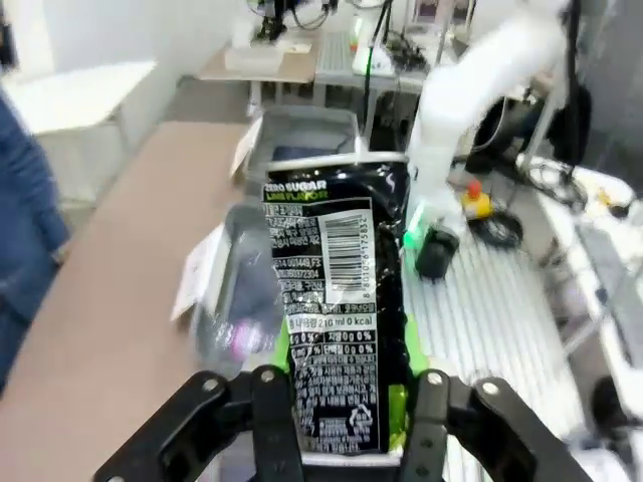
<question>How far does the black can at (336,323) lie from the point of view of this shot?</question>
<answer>approximately 11.5 cm</answer>
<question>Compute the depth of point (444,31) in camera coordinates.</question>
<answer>approximately 152.0 cm</answer>
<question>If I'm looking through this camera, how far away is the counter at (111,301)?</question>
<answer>approximately 54.4 cm</answer>
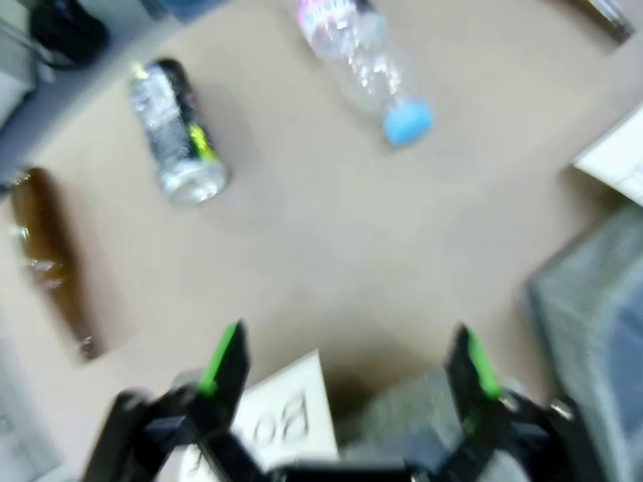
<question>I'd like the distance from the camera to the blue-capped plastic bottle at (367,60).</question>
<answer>approximately 25.4 cm</answer>
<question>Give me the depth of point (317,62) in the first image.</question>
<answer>approximately 181.8 cm</answer>
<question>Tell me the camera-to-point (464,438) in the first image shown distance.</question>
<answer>approximately 9.8 cm</answer>
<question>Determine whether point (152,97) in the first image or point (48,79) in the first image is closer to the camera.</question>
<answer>point (48,79) in the first image</answer>
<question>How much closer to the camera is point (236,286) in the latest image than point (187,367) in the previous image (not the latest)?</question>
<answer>21.7 cm</answer>
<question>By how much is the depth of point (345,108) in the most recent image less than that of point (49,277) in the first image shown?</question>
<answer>33.2 cm</answer>
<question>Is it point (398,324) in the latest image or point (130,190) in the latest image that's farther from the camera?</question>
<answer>point (130,190) in the latest image</answer>
